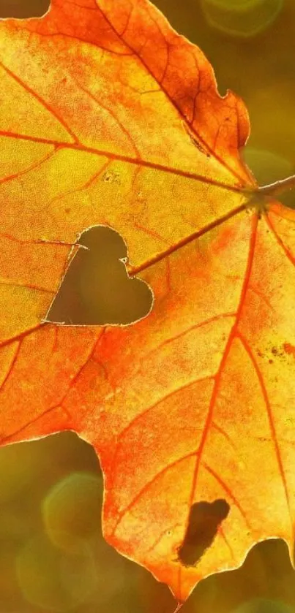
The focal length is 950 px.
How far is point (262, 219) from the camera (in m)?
0.082
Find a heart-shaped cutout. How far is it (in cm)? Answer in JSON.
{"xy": [99, 284], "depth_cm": 14.6}
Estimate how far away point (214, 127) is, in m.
0.080
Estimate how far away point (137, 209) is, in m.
0.079
